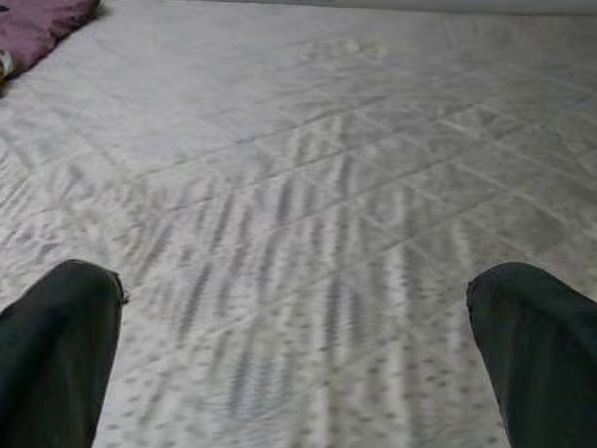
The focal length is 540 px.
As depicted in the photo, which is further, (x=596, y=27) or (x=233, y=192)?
(x=596, y=27)

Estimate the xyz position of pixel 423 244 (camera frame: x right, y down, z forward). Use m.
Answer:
(0.136, 0.023, 0.608)

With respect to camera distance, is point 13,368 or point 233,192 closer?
point 13,368

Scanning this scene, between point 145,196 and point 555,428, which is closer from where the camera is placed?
point 555,428

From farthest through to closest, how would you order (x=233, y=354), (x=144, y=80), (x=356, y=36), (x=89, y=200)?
(x=356, y=36), (x=144, y=80), (x=89, y=200), (x=233, y=354)

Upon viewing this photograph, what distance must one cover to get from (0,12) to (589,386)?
4.229 ft

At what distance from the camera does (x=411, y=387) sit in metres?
0.458

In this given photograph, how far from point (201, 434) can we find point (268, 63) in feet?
2.437

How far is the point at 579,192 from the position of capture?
0.703 meters

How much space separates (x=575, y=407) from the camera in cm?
7.5

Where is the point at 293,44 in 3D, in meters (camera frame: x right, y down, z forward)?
(-0.011, -0.347, 1.072)

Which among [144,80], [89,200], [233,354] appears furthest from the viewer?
[144,80]

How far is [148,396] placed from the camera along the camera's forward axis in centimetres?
43.5

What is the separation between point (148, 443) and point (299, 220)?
0.310m

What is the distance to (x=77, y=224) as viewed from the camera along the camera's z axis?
611mm

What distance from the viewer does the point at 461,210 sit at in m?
0.663

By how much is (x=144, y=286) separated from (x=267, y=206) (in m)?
0.185

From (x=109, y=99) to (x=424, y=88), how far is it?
518mm

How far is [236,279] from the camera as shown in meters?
0.551

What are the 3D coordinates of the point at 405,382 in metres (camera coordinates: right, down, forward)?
(0.090, 0.134, 0.462)

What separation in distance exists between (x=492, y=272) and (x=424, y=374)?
0.393 meters

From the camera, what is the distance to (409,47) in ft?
3.510

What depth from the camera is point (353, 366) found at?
1.547ft
